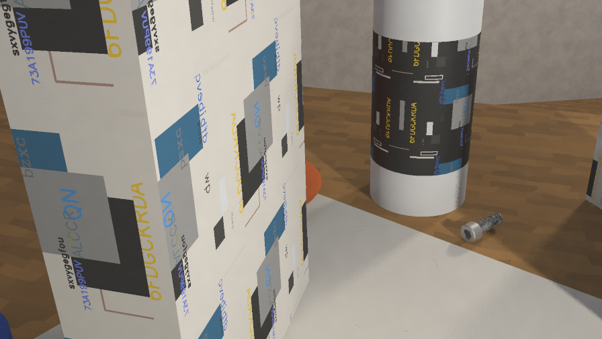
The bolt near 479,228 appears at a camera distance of 19.8 inches.
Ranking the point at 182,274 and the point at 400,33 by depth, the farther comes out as the point at 400,33.
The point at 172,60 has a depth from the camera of 8.9 inches.
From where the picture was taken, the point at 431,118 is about 19.9 inches away.
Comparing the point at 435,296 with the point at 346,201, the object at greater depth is the point at 346,201.
